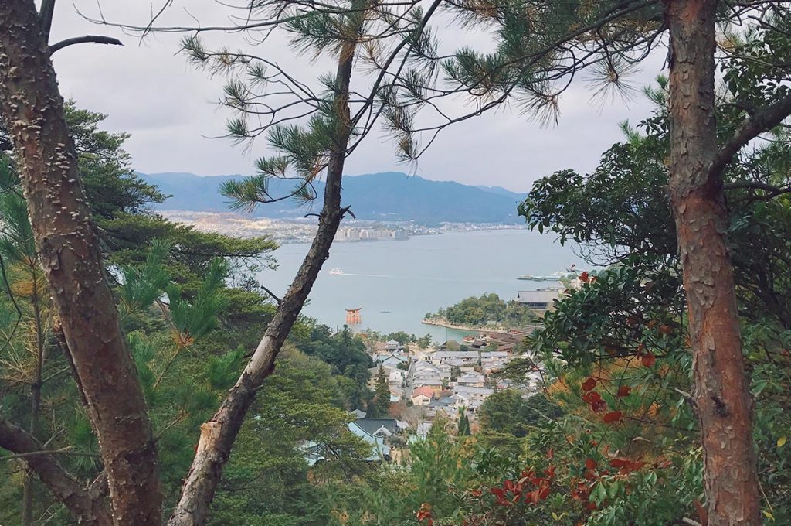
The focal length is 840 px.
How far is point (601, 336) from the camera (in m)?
3.589
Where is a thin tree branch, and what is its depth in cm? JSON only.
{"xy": [85, 41], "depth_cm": 336.7}
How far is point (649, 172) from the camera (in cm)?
359.0
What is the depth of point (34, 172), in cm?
333.4
